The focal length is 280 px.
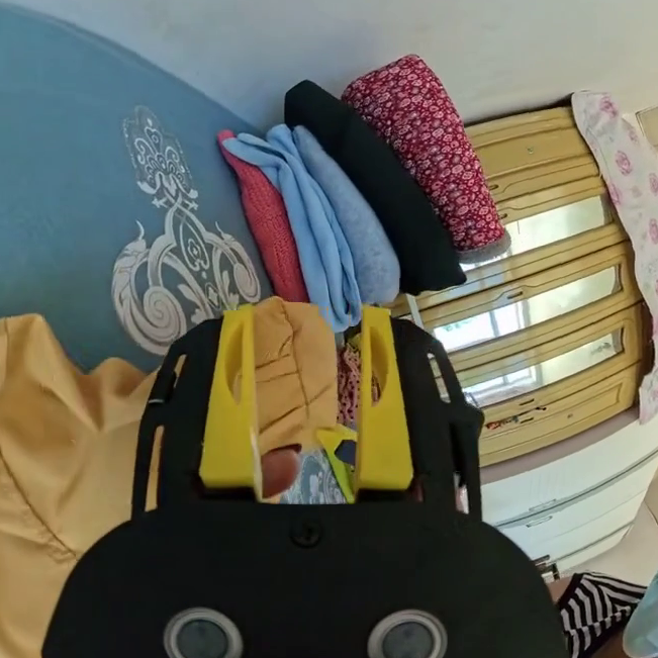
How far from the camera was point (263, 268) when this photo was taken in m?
0.44

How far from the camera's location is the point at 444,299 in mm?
1366

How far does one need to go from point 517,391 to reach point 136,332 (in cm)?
183.1

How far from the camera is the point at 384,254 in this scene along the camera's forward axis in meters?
0.43

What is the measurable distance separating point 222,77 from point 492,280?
1374 mm

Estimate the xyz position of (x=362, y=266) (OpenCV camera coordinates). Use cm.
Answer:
(5.2, -9.6, 43.1)

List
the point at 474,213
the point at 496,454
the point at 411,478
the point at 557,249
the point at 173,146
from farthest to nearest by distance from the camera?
1. the point at 496,454
2. the point at 557,249
3. the point at 474,213
4. the point at 173,146
5. the point at 411,478

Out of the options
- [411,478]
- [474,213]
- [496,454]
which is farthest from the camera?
[496,454]

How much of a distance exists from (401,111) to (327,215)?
220 millimetres

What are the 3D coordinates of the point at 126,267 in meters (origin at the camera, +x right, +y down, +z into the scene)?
(-0.162, -0.049, 0.189)

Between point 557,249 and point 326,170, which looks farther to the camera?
point 557,249

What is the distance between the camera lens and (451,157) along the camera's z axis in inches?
14.80

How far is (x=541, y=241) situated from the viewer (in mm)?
1169

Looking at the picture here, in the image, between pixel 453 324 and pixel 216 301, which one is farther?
pixel 453 324

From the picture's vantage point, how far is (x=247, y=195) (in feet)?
1.33

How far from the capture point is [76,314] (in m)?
0.14

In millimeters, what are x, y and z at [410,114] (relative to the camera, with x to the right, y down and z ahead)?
(139, -341, 370)

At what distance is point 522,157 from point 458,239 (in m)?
1.20

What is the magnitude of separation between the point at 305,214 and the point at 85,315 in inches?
12.82

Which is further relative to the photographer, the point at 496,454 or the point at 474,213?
the point at 496,454

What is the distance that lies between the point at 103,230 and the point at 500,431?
1.98 m

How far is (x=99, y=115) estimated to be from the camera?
0.544ft

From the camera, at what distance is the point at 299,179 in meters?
0.39
